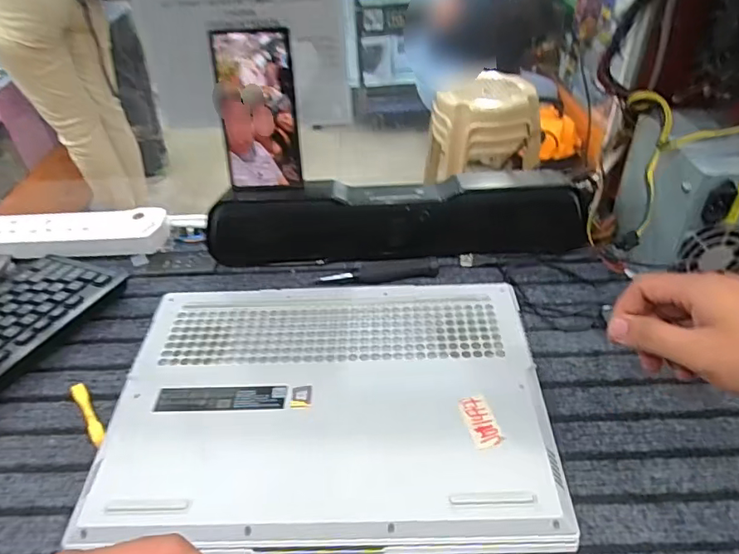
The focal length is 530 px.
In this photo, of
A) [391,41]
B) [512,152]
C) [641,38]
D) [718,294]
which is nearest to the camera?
[718,294]

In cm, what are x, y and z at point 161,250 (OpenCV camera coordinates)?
(-25.6, -3.2, 65.9)

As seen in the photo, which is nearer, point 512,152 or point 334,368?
point 334,368

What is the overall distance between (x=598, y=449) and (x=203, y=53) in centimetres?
54.7

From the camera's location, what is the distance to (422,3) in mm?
2391

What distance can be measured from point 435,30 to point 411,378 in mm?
2324

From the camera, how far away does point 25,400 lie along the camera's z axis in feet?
1.612

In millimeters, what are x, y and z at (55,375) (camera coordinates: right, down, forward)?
(-298, 93, 510)

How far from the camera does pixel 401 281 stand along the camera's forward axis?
0.594 meters

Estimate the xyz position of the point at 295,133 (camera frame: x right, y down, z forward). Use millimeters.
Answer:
(-81, -157, 583)

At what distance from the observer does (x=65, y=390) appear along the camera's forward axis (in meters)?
0.504

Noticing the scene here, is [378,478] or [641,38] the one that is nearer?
[378,478]

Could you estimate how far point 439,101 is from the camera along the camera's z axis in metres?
1.689

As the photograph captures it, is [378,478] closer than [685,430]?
Yes

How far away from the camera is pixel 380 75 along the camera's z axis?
2479 mm

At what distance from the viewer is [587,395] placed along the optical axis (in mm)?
468

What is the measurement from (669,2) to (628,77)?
0.078 m

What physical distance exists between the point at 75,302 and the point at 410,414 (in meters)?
0.371

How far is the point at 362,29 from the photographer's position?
242.9 centimetres

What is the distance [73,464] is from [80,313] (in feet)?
0.564

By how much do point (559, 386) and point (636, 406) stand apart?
0.210ft

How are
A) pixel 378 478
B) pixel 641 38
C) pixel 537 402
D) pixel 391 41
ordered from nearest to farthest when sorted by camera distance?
pixel 378 478
pixel 537 402
pixel 641 38
pixel 391 41

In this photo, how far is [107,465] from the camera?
0.409m
